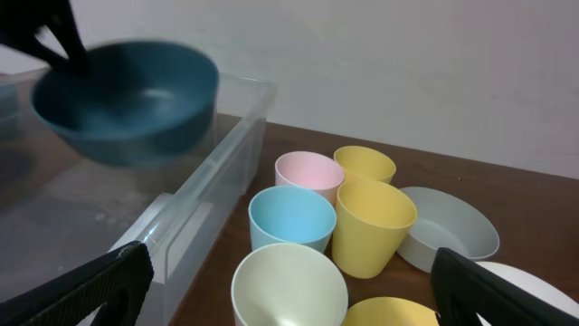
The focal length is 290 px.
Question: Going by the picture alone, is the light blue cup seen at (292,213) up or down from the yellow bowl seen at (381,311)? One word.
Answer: up

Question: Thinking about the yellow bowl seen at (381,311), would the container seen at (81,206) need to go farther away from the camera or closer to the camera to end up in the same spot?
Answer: closer

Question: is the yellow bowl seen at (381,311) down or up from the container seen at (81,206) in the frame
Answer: down

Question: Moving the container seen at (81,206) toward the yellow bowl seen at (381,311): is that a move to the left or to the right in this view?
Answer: right

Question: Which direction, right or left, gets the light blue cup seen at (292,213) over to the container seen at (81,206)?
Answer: left

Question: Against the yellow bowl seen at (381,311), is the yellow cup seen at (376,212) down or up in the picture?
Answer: up

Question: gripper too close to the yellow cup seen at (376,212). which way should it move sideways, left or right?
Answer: left

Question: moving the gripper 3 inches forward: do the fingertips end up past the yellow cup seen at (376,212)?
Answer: no

